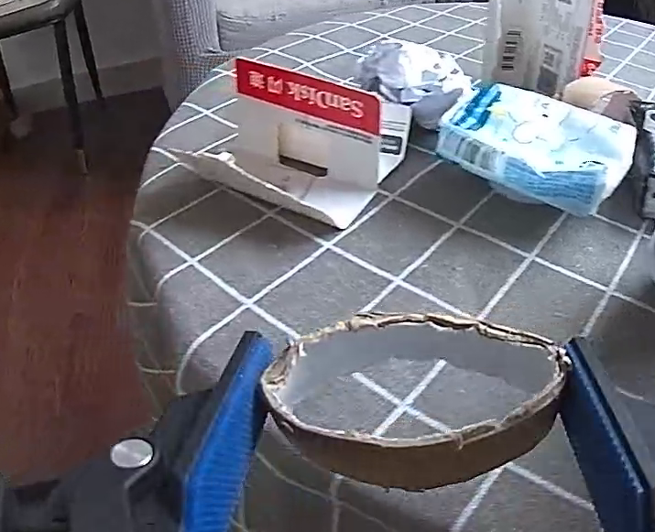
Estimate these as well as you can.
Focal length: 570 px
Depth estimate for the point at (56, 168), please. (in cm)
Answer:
133.0 cm
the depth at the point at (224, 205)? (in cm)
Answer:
23.6 cm
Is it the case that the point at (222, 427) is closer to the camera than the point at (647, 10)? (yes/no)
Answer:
Yes
